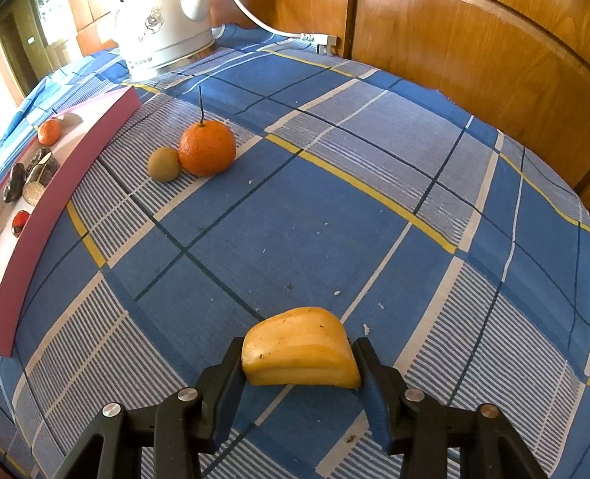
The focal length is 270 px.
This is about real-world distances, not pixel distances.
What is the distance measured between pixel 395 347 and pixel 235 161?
0.16 metres

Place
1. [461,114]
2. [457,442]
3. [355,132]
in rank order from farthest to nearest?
[461,114]
[355,132]
[457,442]

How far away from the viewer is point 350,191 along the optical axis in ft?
0.57

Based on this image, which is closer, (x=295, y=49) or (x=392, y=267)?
(x=392, y=267)

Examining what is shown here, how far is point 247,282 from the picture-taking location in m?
0.14

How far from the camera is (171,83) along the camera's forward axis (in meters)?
0.27

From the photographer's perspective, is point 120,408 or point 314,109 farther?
point 314,109

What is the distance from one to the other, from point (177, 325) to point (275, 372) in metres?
0.07

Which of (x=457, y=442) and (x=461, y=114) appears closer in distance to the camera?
(x=457, y=442)

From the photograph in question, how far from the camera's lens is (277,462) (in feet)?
0.30

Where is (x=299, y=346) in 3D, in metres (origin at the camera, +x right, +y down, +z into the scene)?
(0.002, 0.038, 0.089)

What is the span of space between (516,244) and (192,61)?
45.3 centimetres

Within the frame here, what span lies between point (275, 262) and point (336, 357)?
0.07m

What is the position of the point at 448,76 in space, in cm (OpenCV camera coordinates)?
(19.4, -22.0, 25.6)

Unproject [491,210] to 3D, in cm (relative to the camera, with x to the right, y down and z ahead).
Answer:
(15.5, -2.9, 17.0)

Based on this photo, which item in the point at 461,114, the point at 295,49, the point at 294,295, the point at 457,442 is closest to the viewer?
the point at 457,442

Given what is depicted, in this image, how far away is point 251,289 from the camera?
5.45 inches

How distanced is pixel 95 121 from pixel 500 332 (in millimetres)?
371

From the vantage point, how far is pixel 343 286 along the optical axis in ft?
0.46

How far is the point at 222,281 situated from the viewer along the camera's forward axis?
0.14 m

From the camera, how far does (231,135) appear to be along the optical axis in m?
0.17

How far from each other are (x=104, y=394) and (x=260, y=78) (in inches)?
12.49

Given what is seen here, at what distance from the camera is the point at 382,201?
0.557 ft
